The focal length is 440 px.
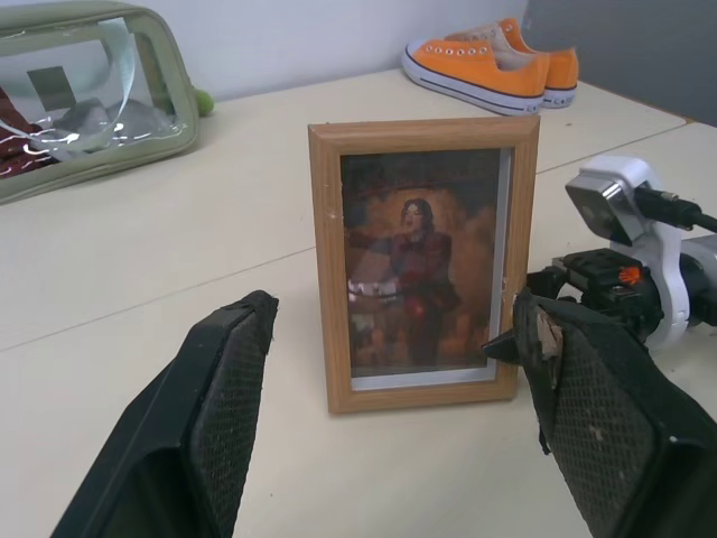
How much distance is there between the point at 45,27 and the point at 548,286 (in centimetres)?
49.1

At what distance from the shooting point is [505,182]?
221 mm

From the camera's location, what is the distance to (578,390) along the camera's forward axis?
7.5cm

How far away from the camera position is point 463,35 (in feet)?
2.296

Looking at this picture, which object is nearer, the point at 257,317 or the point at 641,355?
the point at 641,355

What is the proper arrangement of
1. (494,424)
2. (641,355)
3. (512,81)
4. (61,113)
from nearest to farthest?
(641,355) → (494,424) → (61,113) → (512,81)

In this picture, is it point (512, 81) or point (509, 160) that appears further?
point (512, 81)

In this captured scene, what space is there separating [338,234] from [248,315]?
0.135 meters

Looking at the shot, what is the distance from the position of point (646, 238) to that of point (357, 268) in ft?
0.496

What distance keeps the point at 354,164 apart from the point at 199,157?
1.238ft

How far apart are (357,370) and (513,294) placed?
0.322 feet

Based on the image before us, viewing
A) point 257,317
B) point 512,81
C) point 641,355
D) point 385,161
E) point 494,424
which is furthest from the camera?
point 512,81

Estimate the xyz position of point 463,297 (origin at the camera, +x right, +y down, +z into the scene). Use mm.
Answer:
(59, 14, 246)

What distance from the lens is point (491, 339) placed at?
0.834 ft

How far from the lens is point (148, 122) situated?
1.622 ft

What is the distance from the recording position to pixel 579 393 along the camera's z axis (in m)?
0.075

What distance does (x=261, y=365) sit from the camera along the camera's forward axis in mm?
96

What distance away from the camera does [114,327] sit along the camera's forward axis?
0.325 m

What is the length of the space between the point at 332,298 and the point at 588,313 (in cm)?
16.0

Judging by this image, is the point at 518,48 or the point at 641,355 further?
the point at 518,48

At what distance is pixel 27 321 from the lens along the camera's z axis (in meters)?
0.330

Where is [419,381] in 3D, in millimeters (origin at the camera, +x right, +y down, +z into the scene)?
(37, 64, 261)

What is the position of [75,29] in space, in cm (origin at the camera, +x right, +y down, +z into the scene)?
(-27.0, -23.5, 42.2)
